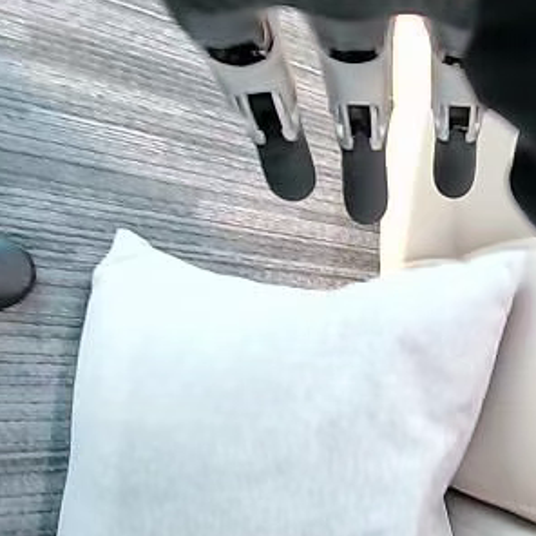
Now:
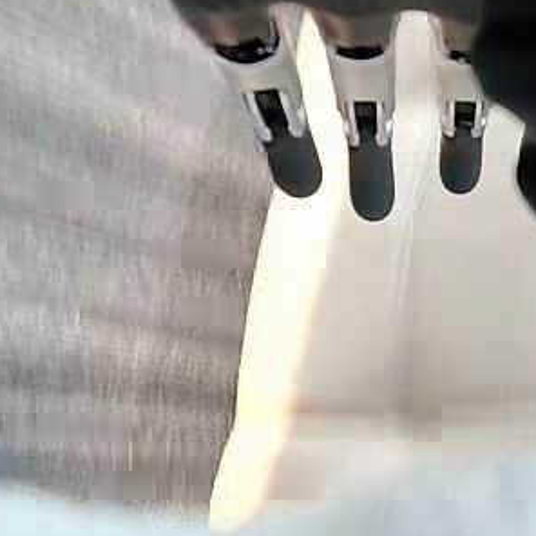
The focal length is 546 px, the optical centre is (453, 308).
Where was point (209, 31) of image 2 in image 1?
on the gripper
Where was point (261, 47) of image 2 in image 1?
on the gripper
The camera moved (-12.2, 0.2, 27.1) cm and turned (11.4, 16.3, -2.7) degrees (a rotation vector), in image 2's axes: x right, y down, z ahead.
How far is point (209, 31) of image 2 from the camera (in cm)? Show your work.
In image 1: it moves with the camera, so can't triangulate
Depth ≈ 11.7 cm
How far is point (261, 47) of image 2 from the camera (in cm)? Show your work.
In image 1: it moves with the camera, so can't triangulate
Depth ≈ 13.1 cm
